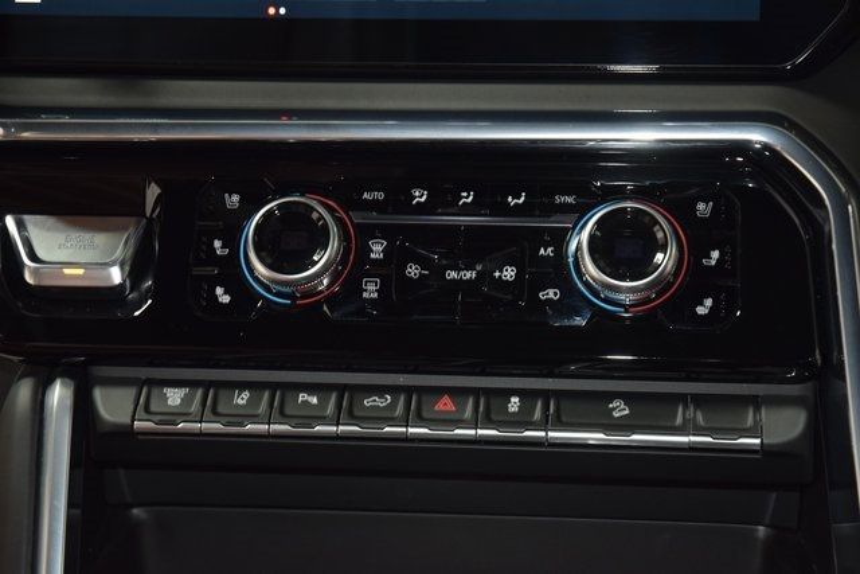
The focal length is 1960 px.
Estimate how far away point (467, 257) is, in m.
0.66
